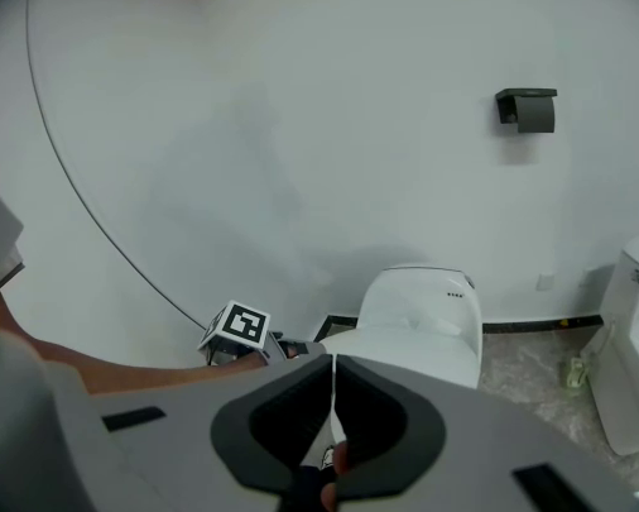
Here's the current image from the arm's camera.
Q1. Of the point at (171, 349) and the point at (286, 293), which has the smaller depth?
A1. point at (171, 349)

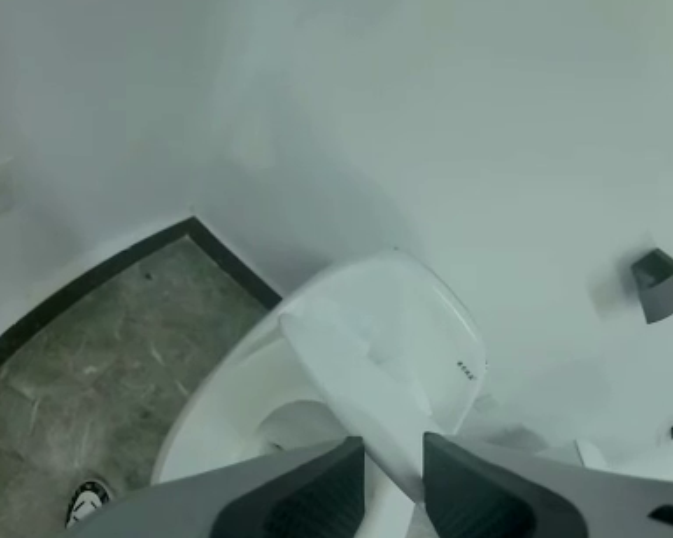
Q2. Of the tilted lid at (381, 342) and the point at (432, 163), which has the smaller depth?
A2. tilted lid at (381, 342)

